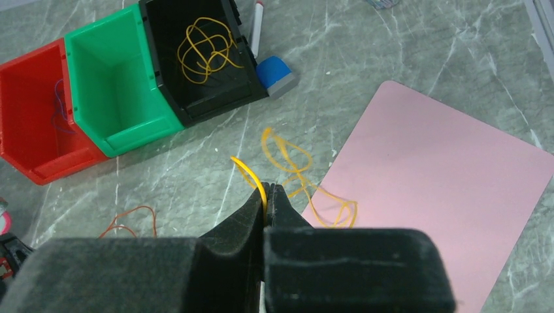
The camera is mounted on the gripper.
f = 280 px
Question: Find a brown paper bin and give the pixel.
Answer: The camera can't see the brown paper bin from here.

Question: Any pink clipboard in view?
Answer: yes

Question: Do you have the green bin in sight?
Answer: yes

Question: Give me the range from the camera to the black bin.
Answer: 381 mm

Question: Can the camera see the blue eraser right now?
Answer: yes

